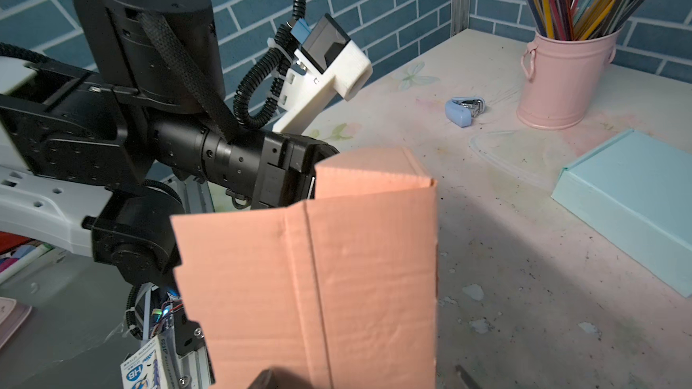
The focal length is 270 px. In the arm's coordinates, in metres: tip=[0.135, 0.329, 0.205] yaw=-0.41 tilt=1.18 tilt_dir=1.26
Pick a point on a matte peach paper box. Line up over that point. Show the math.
Matte peach paper box: at (307, 283)
Going straight down, the gripper lands at: (354, 381)
Offset right in the image ~ -0.006 m
Offset up in the image ~ 0.019 m
Image right, in the arm's axes = (cos(yaw), sin(yaw)) = (cos(-0.41), sin(-0.41)) = (0.917, -0.399)
Image up, in the arm's axes = (-sin(yaw), cos(yaw)) = (0.399, 0.917)
Move = offset right * image right + offset up * image up = -0.006 * (0.917, -0.399) + 0.019 * (0.399, 0.917) = (0.002, 0.020) m
New position = tip + move = (0.135, 0.329) + (0.002, 0.020) = (0.137, 0.349) m
Length of the move = sqrt(0.002**2 + 0.020**2) = 0.02010 m
Lined up before the move (within 0.02 m)? 0.02010 >= 0.02, so no
